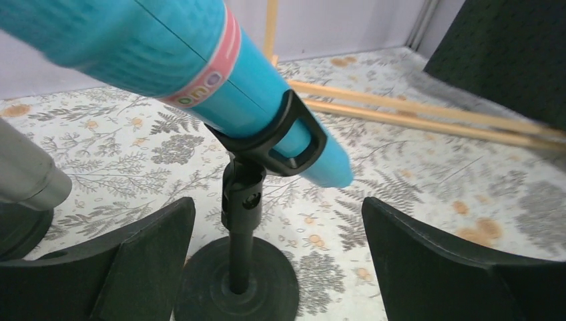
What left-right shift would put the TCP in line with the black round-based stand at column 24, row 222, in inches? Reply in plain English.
Laterally, the black round-based stand at column 24, row 222 lies away from the gripper tips by 9.7 in to the left.
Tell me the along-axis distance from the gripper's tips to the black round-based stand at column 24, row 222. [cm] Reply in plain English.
The gripper's remaining advance to be level with the black round-based stand at column 24, row 222 is 4.9 cm.
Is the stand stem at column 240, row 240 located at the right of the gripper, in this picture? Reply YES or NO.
NO
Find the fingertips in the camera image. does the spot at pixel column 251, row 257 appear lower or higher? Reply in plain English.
The spot at pixel column 251, row 257 is lower in the camera image.
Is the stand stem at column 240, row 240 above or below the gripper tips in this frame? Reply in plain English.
The stand stem at column 240, row 240 appears below the gripper tips in the frame.
